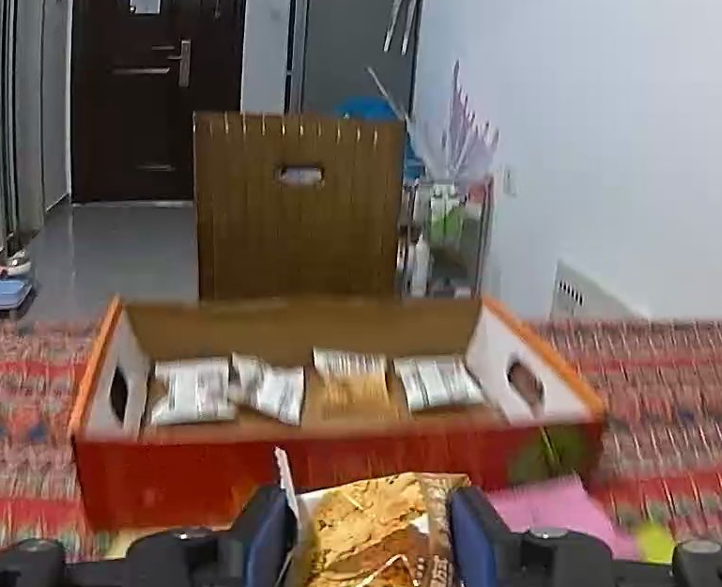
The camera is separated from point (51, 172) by 4.16m.
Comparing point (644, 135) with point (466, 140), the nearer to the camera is point (644, 135).
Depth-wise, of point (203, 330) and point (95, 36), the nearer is point (203, 330).
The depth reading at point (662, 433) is 0.55m.
